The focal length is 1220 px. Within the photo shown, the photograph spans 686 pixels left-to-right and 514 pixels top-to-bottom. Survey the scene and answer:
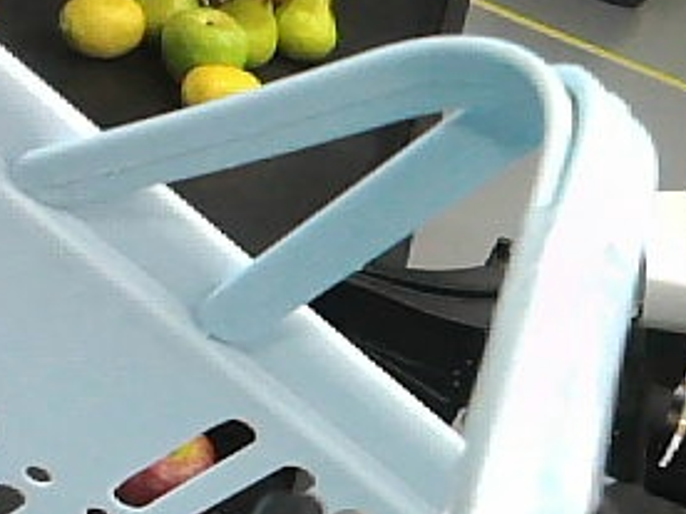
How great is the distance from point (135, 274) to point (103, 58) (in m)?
1.01

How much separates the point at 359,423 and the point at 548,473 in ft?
0.50

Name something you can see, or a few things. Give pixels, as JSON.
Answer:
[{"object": "band handle", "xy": [359, 105]}]

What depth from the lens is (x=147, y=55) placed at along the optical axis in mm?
1248

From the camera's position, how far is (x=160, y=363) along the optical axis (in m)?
0.26

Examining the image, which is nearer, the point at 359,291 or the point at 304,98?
the point at 304,98

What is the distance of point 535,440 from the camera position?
4.40 inches

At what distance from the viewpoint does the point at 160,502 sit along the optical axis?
0.934 ft

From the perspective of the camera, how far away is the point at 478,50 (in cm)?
16.3

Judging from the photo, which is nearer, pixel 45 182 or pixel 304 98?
pixel 304 98

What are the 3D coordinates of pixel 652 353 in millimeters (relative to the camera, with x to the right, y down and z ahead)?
(114, 36, 445)

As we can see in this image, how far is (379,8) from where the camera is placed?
155.2 centimetres

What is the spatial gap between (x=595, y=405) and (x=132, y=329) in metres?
0.15

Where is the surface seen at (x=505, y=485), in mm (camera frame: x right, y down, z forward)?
(15, 20, 109)

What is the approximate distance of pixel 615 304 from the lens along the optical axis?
12.6 centimetres

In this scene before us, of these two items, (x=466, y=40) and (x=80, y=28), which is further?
(x=80, y=28)

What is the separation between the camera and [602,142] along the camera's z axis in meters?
0.14

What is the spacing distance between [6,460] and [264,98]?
131 mm
